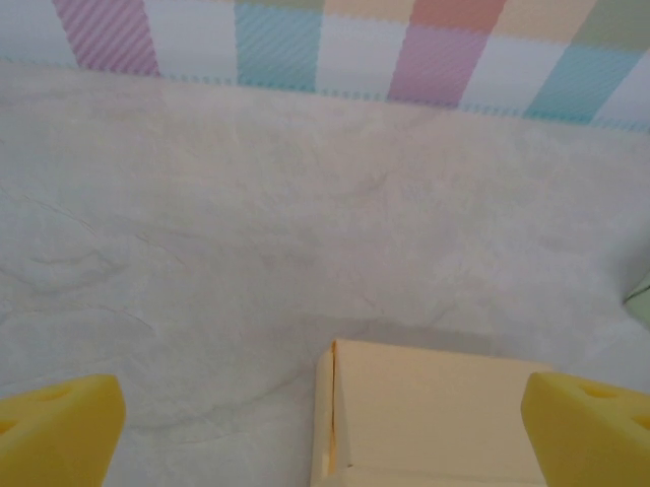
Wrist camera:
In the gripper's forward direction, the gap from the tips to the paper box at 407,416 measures 6.8 centimeters.
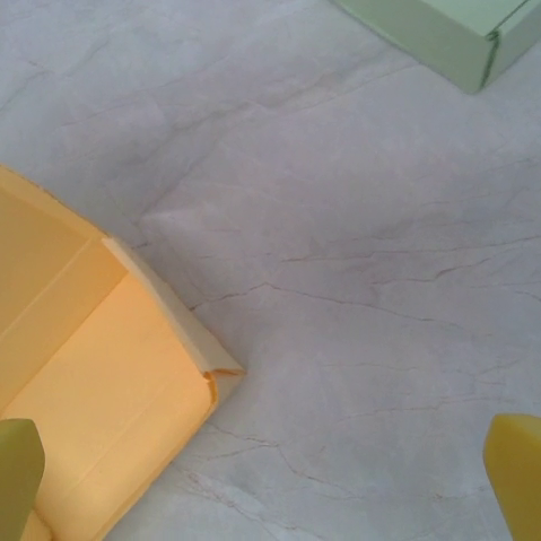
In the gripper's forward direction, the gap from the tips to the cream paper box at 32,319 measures 13.9 centimeters.
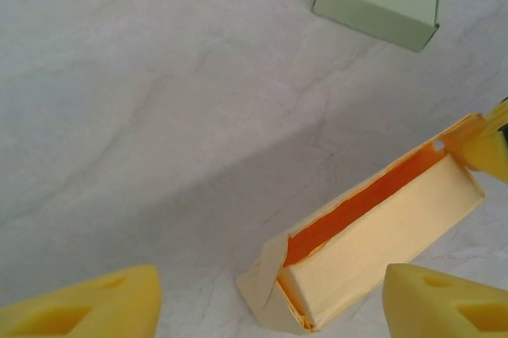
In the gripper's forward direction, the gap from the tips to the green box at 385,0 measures 40.0 centimeters.
